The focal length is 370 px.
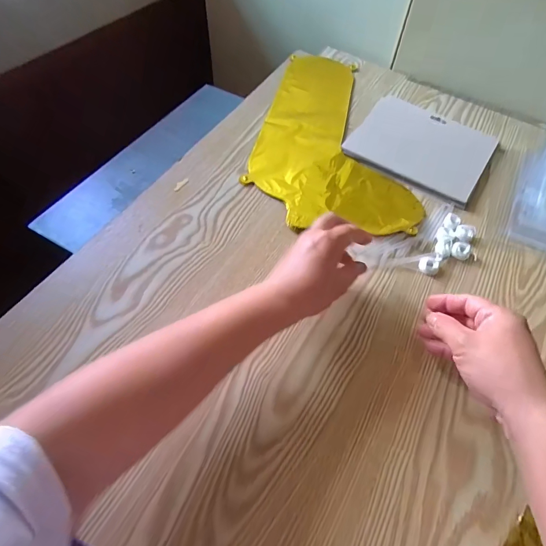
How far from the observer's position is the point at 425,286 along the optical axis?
0.437m

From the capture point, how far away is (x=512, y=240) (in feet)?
1.601

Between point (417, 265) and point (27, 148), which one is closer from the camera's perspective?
point (417, 265)

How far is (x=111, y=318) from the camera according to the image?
0.398m

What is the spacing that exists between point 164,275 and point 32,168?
70.1 centimetres

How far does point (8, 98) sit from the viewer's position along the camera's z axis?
75.0 cm

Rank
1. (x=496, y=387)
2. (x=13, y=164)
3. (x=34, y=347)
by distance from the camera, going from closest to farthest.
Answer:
(x=496, y=387), (x=34, y=347), (x=13, y=164)

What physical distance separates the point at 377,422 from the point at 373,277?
0.166m

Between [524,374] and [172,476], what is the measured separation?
29.0 cm

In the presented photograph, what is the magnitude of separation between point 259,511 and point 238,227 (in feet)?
1.019

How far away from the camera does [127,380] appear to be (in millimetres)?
247

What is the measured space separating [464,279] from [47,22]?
107.5 centimetres

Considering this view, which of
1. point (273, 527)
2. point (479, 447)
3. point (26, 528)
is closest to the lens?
point (26, 528)

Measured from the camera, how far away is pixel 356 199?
51.2 centimetres

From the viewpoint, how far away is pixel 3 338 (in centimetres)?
37.9

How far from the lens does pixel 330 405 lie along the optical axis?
357 millimetres

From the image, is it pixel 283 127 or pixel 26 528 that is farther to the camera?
pixel 283 127

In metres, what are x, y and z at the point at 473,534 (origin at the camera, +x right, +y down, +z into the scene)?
(0.165, 0.215, 0.305)

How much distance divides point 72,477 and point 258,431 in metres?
0.156

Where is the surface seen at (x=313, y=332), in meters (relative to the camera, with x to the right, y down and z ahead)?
(0.043, 0.064, 0.399)

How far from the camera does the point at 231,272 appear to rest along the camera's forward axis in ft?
1.438

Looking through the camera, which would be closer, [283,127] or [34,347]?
[34,347]

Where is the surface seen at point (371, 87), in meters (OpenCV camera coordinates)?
(0.178, -0.337, 0.670)
